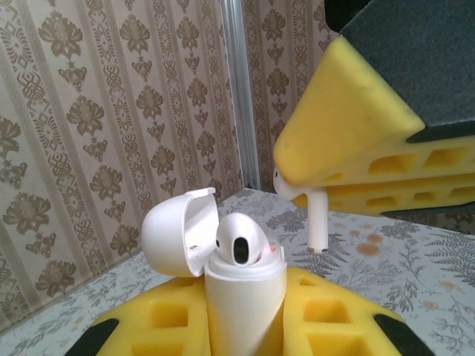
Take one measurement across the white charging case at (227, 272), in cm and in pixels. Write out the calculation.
True size ≈ 4.1 cm
Edge pixels: (174, 197), (271, 334)
Size in the image = √((271 − 174)² + (334 − 197)²) = 168 px
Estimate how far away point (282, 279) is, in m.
0.069
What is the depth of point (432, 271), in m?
0.464
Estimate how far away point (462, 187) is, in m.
0.080
